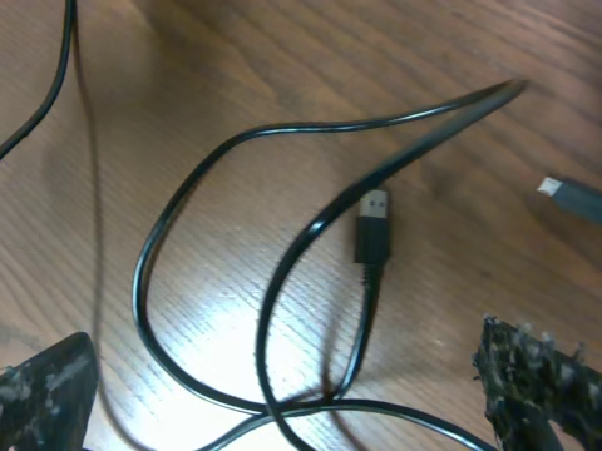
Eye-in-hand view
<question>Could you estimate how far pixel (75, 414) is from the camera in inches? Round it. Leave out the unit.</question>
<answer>3</answer>
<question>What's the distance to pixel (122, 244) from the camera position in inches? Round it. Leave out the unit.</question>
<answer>9</answer>
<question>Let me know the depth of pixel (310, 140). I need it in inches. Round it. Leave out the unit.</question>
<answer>8</answer>
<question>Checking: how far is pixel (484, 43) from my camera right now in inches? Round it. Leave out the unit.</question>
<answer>7</answer>
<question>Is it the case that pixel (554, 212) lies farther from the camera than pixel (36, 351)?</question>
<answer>no</answer>
